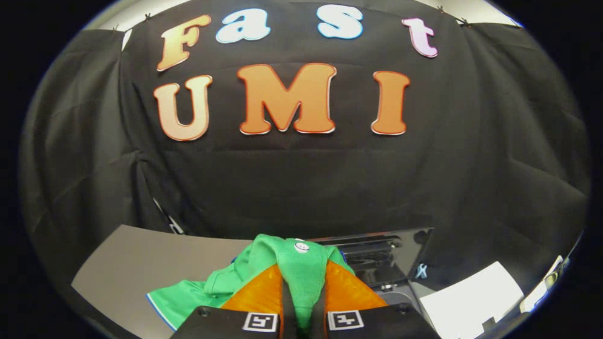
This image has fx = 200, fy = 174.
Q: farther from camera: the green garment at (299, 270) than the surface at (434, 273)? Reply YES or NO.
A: NO
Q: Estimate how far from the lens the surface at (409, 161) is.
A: 33 inches
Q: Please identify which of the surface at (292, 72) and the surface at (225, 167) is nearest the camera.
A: the surface at (292, 72)
